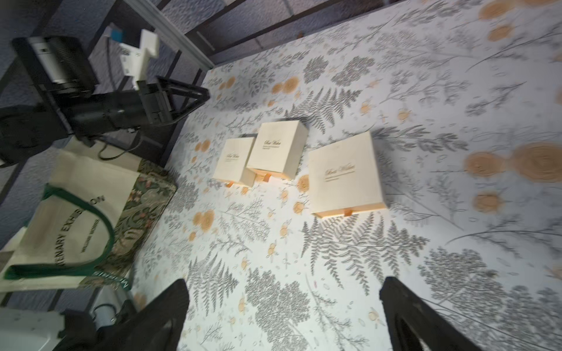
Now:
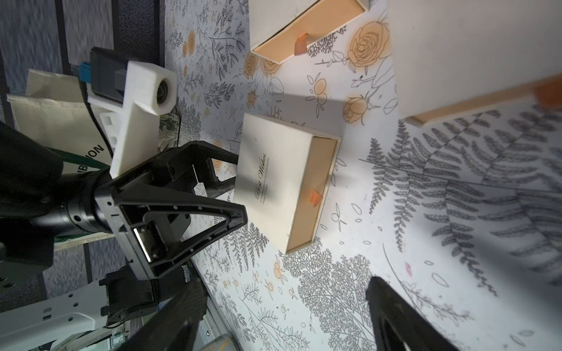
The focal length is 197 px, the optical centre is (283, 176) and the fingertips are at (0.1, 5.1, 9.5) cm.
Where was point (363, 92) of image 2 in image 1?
[302, 201]
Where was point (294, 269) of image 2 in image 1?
[255, 300]
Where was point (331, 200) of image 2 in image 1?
[283, 251]
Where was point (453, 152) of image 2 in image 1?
[331, 230]
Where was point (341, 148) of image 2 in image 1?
[290, 224]
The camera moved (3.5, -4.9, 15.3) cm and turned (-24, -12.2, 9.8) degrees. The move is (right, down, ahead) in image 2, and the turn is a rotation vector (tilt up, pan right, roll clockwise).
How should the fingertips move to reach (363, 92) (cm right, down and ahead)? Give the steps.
Same point in image 1: (302, 201)
Lens distortion: small
Corrected for the turn = (302, 201) rotated by (24, 12.2, -9.8) degrees = (345, 108)
Shift in x = 345 − 363 = -18 px
Pixels from centre = 345 − 283 = 62 px
Depth = (focal length × move right − pixels from centre × move ahead) / shift = (197 × 3.5 − 62 × 15.3) / (-18) = (689.5 − 948.6) / (-18) = -259.1 / (-18) = 14.4 cm
Right of the camera ≈ 5.8 cm
Down from the camera ≈ -5.7 cm
From the fingertips = (right, down, depth) − fingertips = (5.8, -5.7, 14.4) − (0.1, 5.1, 9.5) = (5.7, -10.8, 4.9) cm
Would the fingertips close on that exact spot? no
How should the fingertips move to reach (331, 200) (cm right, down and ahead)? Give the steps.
Same point in image 1: (283, 251)
Lens distortion: small, but non-square pixels can throw off triangulation
Estimated depth ≈ 16.3 cm
Right of the camera ≈ 4.0 cm
Down from the camera ≈ 1.8 cm
From the fingertips = (right, down, depth) − fingertips = (4.0, 1.8, 16.3) − (0.1, 5.1, 9.5) = (3.9, -3.3, 6.8) cm
Would the fingertips close on that exact spot? no
